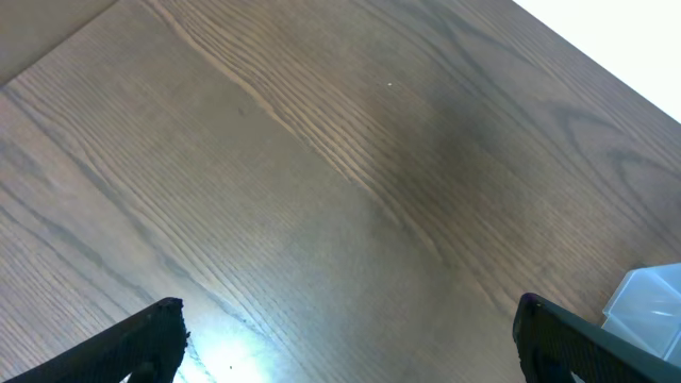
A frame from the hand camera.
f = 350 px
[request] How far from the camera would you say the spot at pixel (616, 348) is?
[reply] 6.4cm, roughly.
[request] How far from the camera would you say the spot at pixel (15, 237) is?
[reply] 35.8cm, roughly.
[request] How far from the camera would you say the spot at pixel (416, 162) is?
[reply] 41.0cm, roughly.
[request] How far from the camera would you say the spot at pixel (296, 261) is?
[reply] 37.3cm, roughly.
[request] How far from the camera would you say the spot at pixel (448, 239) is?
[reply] 39.0cm, roughly.
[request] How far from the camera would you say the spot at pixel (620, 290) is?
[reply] 38.3cm, roughly.
